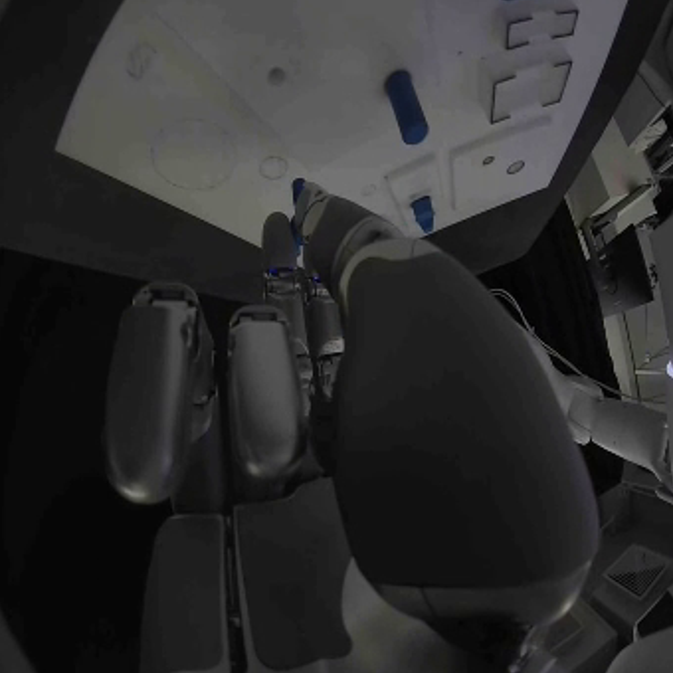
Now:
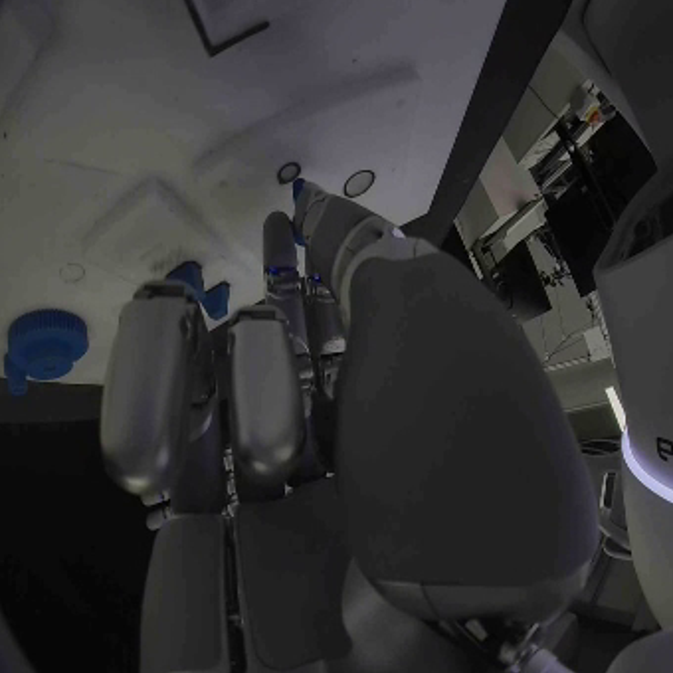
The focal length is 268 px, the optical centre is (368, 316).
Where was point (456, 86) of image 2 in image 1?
[569, 117]
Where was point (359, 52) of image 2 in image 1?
[528, 109]
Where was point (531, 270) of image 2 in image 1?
[638, 257]
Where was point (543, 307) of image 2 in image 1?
[645, 297]
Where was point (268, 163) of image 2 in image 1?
[481, 150]
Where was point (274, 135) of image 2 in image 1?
[488, 140]
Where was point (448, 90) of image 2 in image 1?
[565, 119]
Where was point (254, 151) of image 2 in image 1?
[478, 145]
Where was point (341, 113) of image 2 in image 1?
[516, 132]
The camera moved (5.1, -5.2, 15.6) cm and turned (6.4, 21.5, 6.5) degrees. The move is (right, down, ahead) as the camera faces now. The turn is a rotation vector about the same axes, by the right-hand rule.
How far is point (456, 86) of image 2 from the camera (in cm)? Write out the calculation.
Same point in image 1: (569, 117)
Lens distortion: too large to triangulate
Estimated depth: about 13.0 cm
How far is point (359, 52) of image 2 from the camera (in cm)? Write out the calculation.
Same point in image 1: (528, 109)
Lens distortion: too large to triangulate
Estimated depth: about 9.0 cm
